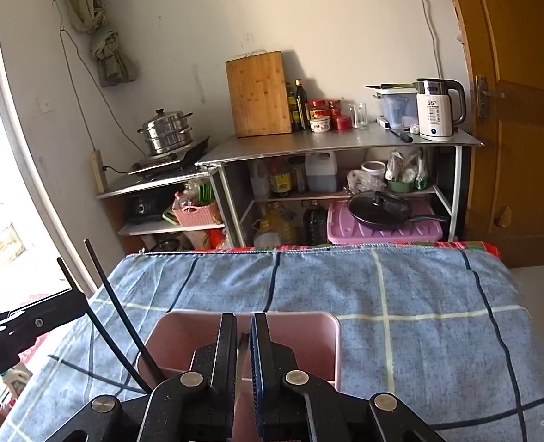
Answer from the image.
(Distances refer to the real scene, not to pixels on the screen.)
Point (40, 279) and point (313, 32) are 3.00 metres apart.
Point (431, 197) is at a depth of 1.32 metres.
Point (357, 214) lies at a distance from point (431, 197) of about 0.49 metres.
Judging by eye, point (217, 92) is 1.46 metres from the camera.
The camera is separated from point (313, 32) by 1.21 metres.
The camera sees point (357, 214) at a depth of 1.21 metres.
